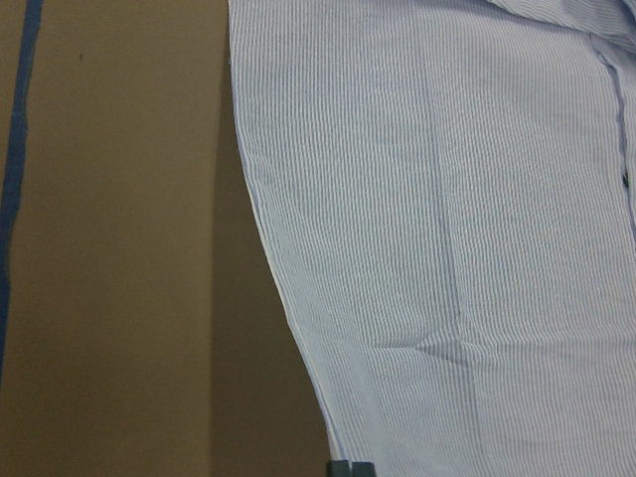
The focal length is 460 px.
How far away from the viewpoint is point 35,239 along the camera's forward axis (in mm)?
252

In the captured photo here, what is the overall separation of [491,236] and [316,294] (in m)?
0.117

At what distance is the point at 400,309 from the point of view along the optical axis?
0.268 metres

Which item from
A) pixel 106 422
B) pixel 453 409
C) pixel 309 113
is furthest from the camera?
pixel 309 113

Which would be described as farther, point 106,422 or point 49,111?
point 49,111

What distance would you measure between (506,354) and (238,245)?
169 millimetres

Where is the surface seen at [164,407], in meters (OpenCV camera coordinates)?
(-0.080, 0.087, 0.241)

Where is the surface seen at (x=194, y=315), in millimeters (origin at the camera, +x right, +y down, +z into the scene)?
(-68, 41, 254)

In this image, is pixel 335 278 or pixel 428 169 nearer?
pixel 335 278

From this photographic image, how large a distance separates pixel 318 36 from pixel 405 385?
0.729ft

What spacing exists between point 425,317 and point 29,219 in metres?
0.229

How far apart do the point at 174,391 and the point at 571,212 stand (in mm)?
267

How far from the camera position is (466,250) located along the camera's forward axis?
283 mm

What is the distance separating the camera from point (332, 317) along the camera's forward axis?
0.844 feet

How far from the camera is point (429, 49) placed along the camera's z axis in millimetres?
312

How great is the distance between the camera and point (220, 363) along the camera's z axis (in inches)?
9.84

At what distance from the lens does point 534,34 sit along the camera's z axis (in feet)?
1.089

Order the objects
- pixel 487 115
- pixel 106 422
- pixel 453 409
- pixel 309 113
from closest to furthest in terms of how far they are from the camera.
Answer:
1. pixel 106 422
2. pixel 453 409
3. pixel 309 113
4. pixel 487 115

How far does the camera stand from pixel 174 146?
0.276 m

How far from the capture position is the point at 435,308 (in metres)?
0.271

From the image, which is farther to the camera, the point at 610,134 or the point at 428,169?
the point at 610,134

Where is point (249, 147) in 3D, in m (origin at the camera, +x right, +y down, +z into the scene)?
(-0.042, -0.057, 0.281)

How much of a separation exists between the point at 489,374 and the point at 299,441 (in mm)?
114
